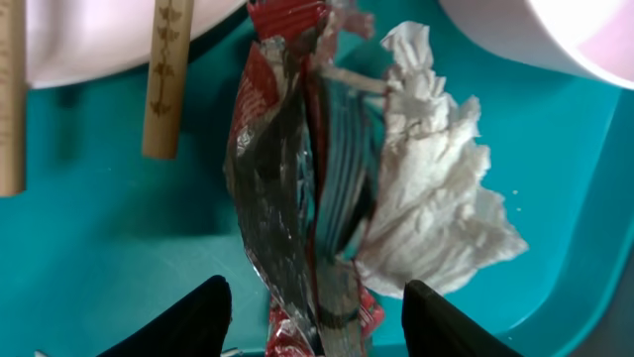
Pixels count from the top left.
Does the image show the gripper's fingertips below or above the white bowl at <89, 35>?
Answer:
below
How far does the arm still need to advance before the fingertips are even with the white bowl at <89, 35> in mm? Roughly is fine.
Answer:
26
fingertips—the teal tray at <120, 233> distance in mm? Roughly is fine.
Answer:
70
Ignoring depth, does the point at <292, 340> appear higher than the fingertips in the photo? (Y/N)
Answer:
N
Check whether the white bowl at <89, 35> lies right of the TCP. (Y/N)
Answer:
N
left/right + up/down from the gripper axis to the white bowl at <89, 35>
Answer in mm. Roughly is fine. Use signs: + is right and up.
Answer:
(-62, 69)
